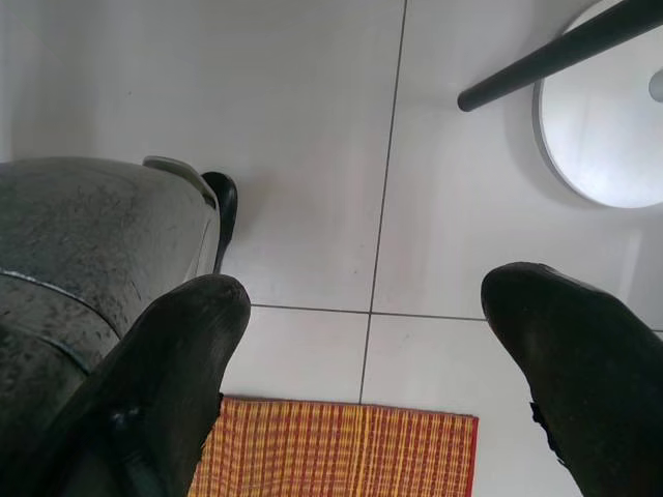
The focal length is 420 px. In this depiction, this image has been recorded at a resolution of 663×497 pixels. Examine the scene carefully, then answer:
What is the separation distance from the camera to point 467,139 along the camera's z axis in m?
0.61

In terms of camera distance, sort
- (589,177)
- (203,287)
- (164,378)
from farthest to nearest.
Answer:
(589,177)
(203,287)
(164,378)

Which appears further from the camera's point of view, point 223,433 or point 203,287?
point 223,433

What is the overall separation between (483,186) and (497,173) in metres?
0.03

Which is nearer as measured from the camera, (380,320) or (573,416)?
(573,416)

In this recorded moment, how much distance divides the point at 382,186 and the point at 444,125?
0.13 meters

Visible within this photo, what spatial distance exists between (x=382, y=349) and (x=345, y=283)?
120mm

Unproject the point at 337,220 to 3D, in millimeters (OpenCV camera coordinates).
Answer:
(8, -33, 611)

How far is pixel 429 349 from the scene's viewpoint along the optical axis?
64.7 centimetres

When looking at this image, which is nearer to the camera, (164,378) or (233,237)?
(164,378)

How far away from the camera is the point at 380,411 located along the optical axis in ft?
2.10

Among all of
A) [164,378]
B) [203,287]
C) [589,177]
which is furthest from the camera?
[589,177]

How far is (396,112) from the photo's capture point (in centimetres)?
60.1

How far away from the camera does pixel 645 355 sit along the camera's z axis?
6.2 cm

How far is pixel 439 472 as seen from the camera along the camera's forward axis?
0.65m

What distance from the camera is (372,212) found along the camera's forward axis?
61.4 centimetres

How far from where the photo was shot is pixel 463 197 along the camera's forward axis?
0.62 meters

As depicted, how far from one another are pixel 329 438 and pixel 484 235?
38.7 cm

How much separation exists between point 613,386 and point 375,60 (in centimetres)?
59.7

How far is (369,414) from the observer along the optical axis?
2.097 ft

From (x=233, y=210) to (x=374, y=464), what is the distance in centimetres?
43.9

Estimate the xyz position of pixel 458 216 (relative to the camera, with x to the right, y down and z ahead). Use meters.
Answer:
(0.190, -0.039, 0.625)

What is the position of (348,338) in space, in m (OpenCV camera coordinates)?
(0.025, 0.144, 0.633)
